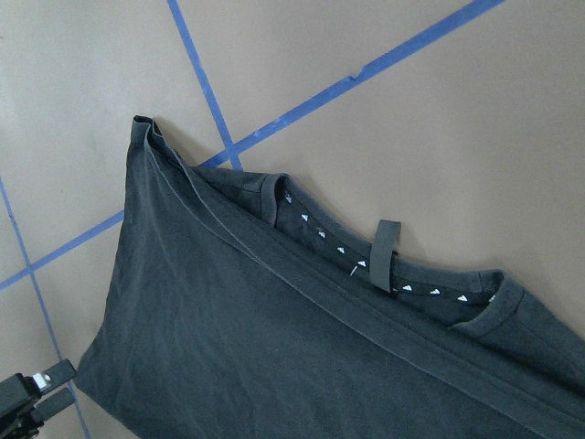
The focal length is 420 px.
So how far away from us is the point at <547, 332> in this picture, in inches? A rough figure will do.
Roughly 11 in

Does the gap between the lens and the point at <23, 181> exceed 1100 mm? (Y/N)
N

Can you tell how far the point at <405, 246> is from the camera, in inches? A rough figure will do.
Roughly 12 in

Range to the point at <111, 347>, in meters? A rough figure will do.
Roughly 0.51 m

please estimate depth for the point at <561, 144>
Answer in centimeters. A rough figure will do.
Roughly 25 cm

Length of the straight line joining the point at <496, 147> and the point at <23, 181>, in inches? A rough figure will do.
Roughly 22 in

